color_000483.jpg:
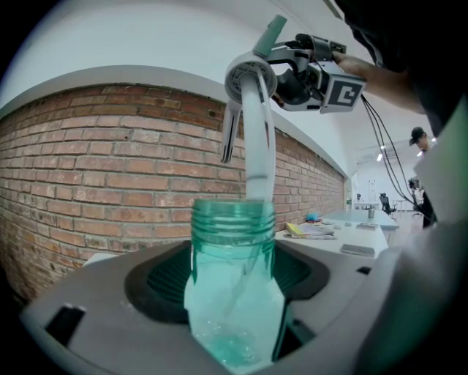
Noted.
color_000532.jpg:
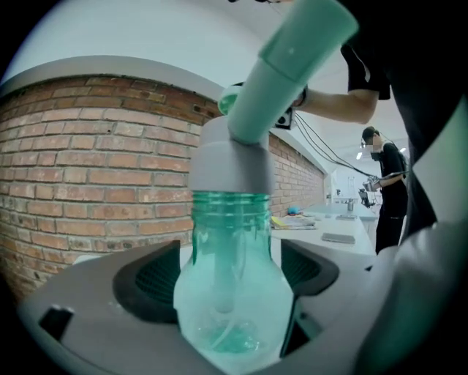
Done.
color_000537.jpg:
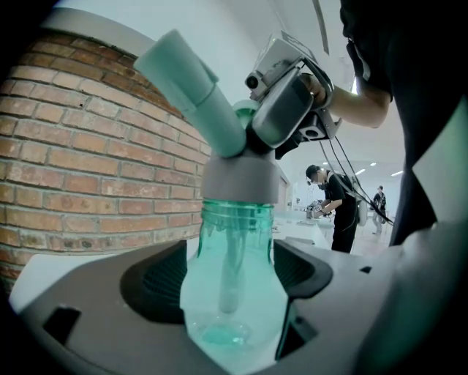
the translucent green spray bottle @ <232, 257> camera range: 6.3 cm.
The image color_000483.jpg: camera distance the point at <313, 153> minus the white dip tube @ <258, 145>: 90.9 cm.
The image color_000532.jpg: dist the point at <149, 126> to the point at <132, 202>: 28.7 cm.
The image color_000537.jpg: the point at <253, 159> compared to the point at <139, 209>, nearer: The point at <253, 159>.
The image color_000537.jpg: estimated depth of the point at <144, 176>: 32.1 cm.
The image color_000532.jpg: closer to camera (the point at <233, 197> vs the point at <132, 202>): The point at <233, 197>.
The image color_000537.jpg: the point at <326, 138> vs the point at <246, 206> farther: The point at <326, 138>.
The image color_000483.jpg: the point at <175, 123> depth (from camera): 39.1 cm.
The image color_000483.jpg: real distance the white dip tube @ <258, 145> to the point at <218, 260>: 9.5 cm.
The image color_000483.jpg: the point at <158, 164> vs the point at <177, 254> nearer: The point at <177, 254>.
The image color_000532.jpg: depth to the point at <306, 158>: 138.6 cm.
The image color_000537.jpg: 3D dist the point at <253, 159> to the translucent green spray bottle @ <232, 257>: 6.3 cm.
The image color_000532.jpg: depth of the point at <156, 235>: 34.0 cm.
